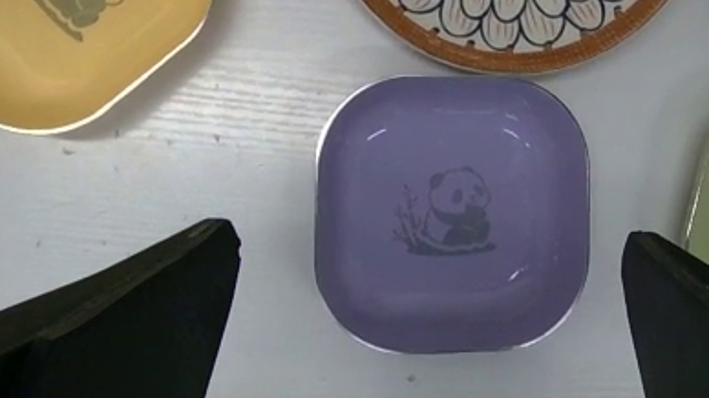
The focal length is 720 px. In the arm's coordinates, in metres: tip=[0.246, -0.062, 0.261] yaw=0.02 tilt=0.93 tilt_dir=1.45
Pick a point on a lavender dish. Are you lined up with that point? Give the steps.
Lavender dish: at (452, 212)
Where the gripper would land if lowered vertically: (363, 204)
Gap right in the image ≈ 0.050 m
Gap up in the image ≈ -0.004 m
Image right, in the arm's axes = (cos(yaw), sin(yaw)) = (cos(0.02), sin(0.02)) = (1.000, 0.020)
Image up, in the arm's axes = (-sin(yaw), cos(yaw)) = (-0.020, 1.000)
Move = gap right · image right + gap up · image up = 0.050 · (1.000, 0.020) + (-0.004) · (-0.020, 1.000) = (0.050, -0.003) m
Target = tip + move = (0.246, -0.062) + (0.050, -0.003) = (0.296, -0.065) m
Distance to move = √(0.050² + (-0.003)²) = 0.050 m
Lined up (within 0.02 m)? 0.050 ≥ 0.02, so no
